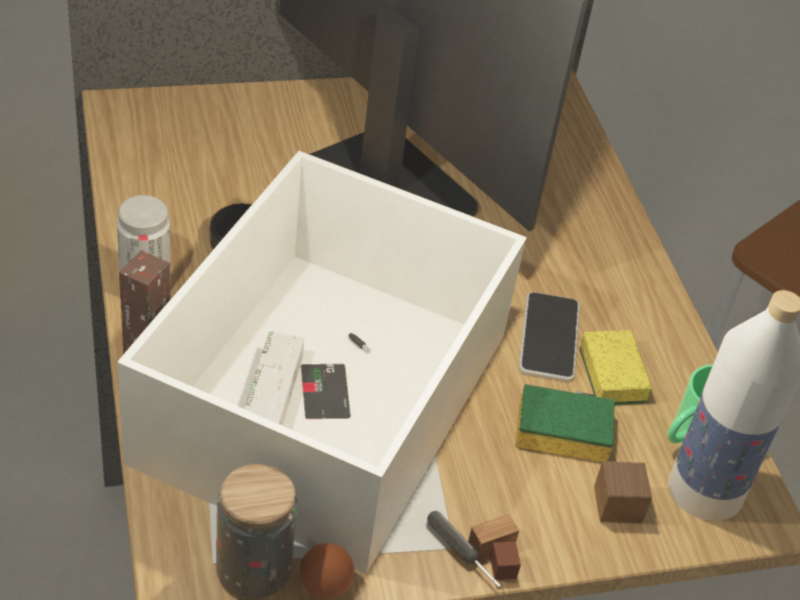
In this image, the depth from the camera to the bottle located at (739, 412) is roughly 1.43 meters.
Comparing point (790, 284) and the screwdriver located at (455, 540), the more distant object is point (790, 284).
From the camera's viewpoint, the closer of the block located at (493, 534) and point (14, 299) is the block located at (493, 534).
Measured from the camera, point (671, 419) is 1.66 meters away.
